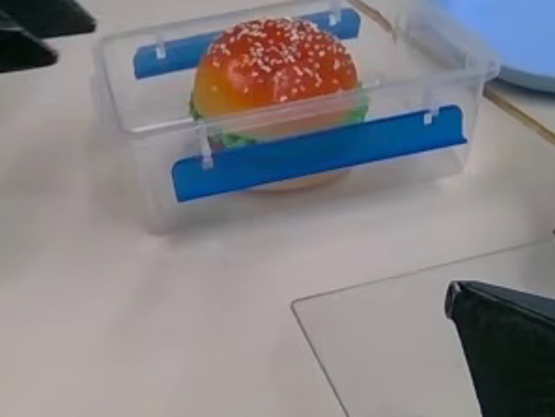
Q: Work out how far the spot at pixel (361, 152) is from the spot at pixel (294, 126).
a: 2.3 cm
b: 3.6 cm
A: b
Q: Work out how far the spot at pixel (174, 38) is from the spot at pixel (163, 32).
A: 0.8 cm
Q: Work out how far the spot at pixel (21, 287) is from the spot at pixel (341, 55).
a: 31.3 cm
b: 20.4 cm
A: b
Q: What's the range from the camera to the spot at pixel (341, 55)?
a: 21.3 cm
b: 39.7 cm
c: 11.4 cm
d: 6.1 cm
A: b
Q: What's the distance to the spot at pixel (163, 32) from the camera position?
a: 44.5 cm
b: 75.9 cm
c: 220.7 cm
d: 129.4 cm
A: a
Q: The spot at pixel (174, 38) — depth?
a: 44.8 cm
b: 12.6 cm
c: 23.8 cm
A: a
Q: Estimate how far from the lens the spot at pixel (361, 152) is.
a: 72.0 cm
b: 37.3 cm
A: b
Q: If I'm looking through this camera, how far away is the spot at pixel (453, 315)?
a: 6.7 cm
b: 10.6 cm
c: 2.6 cm
d: 4.2 cm
A: b
